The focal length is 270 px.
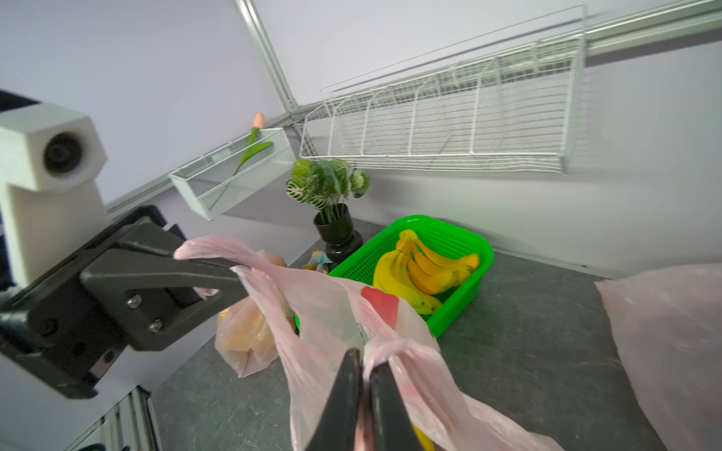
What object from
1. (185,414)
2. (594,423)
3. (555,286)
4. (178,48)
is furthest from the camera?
(178,48)

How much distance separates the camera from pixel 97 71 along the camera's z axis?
53.9 centimetres

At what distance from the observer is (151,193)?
610 millimetres

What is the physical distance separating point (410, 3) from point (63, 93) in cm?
68.3

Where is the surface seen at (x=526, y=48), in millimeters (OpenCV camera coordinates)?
(233, -233, 367)

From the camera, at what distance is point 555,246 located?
1.772ft

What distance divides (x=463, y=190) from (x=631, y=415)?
41.9cm

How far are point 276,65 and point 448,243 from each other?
26.96 inches

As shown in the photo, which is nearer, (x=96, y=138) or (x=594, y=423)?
(x=96, y=138)

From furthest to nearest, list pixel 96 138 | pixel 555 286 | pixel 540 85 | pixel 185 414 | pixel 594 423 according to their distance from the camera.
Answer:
pixel 185 414 → pixel 555 286 → pixel 540 85 → pixel 594 423 → pixel 96 138

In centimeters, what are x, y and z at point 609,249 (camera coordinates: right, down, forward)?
(44.5, 4.0, 47.8)

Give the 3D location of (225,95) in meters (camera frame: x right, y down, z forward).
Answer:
(-0.367, -0.329, 0.712)

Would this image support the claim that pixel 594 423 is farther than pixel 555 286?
No

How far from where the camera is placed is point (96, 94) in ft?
1.78

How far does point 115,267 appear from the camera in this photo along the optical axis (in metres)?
0.13

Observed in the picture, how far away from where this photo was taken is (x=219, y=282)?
13.9 cm

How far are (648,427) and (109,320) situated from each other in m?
0.55

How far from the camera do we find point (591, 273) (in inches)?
19.98

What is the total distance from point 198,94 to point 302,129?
29.1cm

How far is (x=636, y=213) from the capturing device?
425mm

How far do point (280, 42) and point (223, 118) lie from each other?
0.836 feet

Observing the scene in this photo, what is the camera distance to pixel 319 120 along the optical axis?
0.79 meters

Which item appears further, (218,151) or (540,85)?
(218,151)
